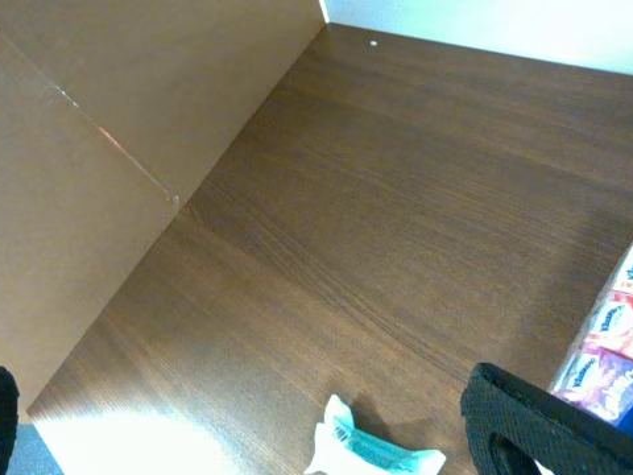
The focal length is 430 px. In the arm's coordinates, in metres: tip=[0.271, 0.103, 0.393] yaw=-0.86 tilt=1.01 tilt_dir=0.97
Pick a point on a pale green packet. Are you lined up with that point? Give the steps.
Pale green packet: pixel (351, 454)
Where the gripper would land, going straight down: (407, 454)
Error right in the picture ~ -0.049 m
Error up in the picture ~ 0.000 m
Picture right, in the arm's axes = (cos(yaw), sin(yaw)) = (cos(-0.86), sin(-0.86)) = (0.652, -0.758)
Picture up, in the arm's axes = (-sin(yaw), cos(yaw)) = (0.758, 0.652)
Move = error right * picture right + error up * picture up = -0.049 * (0.652, -0.758) + 0.000 * (0.758, 0.652) = (-0.032, 0.037) m
New position = tip + move = (0.271, 0.103) + (-0.032, 0.037) = (0.239, 0.140) m
Distance to move = sqrt((-0.032)**2 + 0.037**2) = 0.049 m
Lined up (within 0.02 m)? 0.049 >= 0.02, so no
